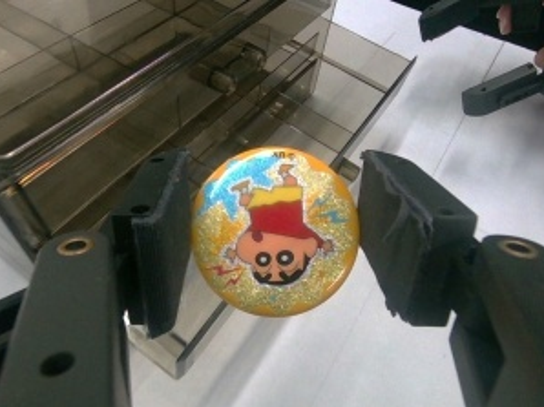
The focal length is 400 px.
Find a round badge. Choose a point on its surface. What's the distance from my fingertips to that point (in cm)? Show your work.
Where the fingertips would meet: pixel (265, 202), depth: about 10.8 cm
Round badge: pixel (276, 216), depth: about 9.4 cm
Ahead = object depth - fingertip depth = 9.4 - 10.8 = -1.4 cm
Right of the fingertips: about 0.2 cm
Down from the fingertips: about 0.4 cm
Distance = sqrt(ahead^2 + right^2 + down^2) = sqrt((-1.4)^2 + 0.2^2 + 0.4^2) = 1.5 cm
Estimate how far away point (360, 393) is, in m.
0.19
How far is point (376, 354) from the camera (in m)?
0.20
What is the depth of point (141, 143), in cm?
16.0
